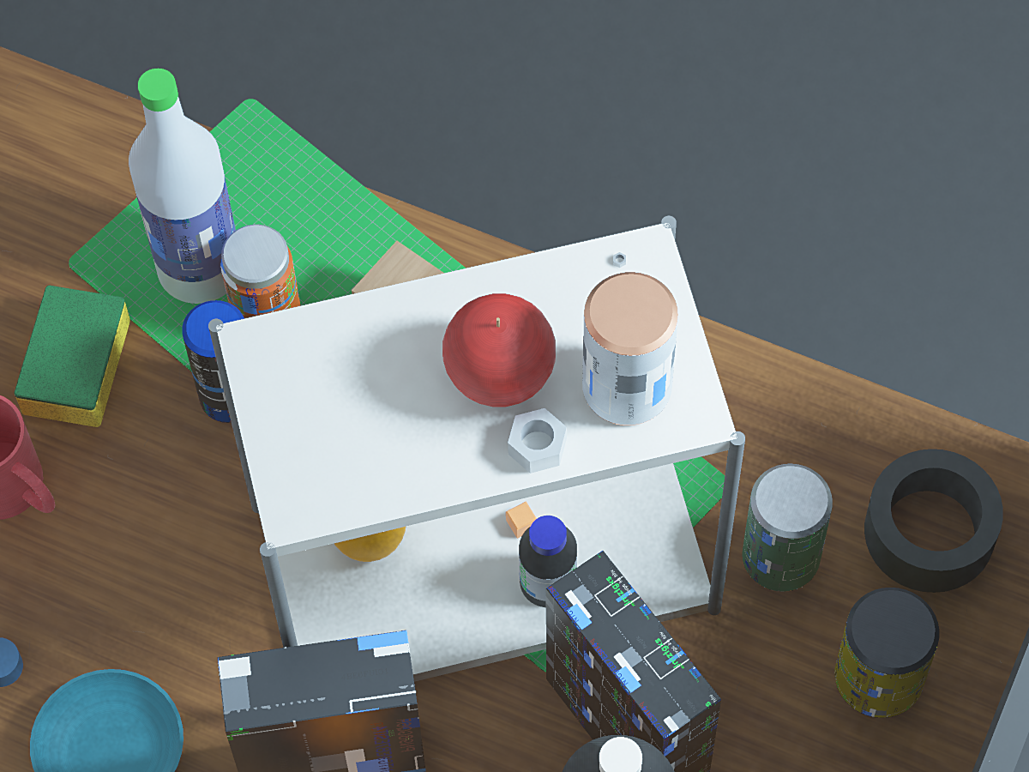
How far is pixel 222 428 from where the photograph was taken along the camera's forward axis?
244.1 centimetres

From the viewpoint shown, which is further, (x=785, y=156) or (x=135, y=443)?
(x=785, y=156)

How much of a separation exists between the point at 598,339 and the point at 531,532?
0.34 m

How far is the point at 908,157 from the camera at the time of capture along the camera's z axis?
3.27 metres

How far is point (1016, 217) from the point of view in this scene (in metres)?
3.23

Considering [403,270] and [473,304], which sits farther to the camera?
[403,270]

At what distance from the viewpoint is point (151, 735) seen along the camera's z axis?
231.3cm

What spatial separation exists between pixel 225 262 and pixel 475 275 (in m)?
0.33

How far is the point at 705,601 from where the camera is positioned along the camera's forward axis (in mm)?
2345

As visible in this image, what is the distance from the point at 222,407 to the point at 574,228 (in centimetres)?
90.5

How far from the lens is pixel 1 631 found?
7.743 feet

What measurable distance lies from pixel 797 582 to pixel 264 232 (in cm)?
53.7

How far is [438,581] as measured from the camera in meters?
2.36

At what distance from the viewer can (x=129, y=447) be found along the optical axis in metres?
2.43

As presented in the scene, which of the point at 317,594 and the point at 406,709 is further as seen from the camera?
the point at 317,594

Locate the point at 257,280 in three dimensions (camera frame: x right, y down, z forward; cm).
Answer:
(-21.6, -8.9, 236.6)

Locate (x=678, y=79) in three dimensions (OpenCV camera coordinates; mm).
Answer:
(194, -361, 3319)
